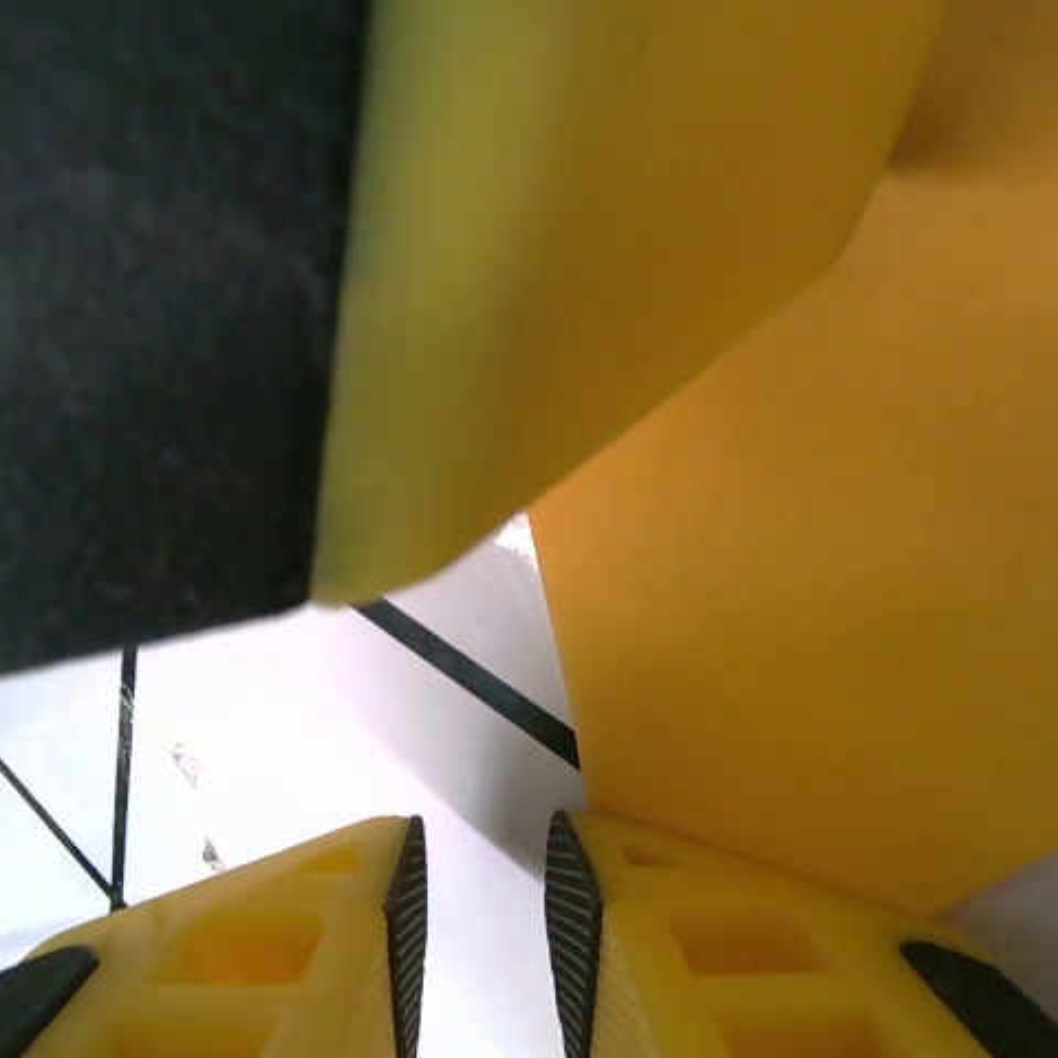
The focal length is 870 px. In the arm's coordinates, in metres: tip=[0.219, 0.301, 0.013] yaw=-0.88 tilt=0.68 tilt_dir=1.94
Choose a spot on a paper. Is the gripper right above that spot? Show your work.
Paper: at (832, 598)
Where the gripper would land: (523, 835)
Gap right in the image ≈ 0.031 m
Gap up in the image ≈ 0.034 m
Image right, in the arm's axes = (cos(yaw), sin(yaw)) = (cos(-0.88), sin(-0.88)) = (0.637, -0.771)
Image up, in the arm's axes = (-sin(yaw), cos(yaw)) = (0.771, 0.637)
Move = gap right × image right + gap up × image up = 0.031 × (0.637, -0.771) + 0.034 × (0.771, 0.637) = (0.046, -0.002) m
Goal = tip + move = (0.219, 0.301) + (0.046, -0.002) = (0.265, 0.299) m
Length of the move = √(0.046² + (-0.002)²) = 0.046 m
Lined up (within 0.02 m)? 0.046 ≥ 0.02, so no
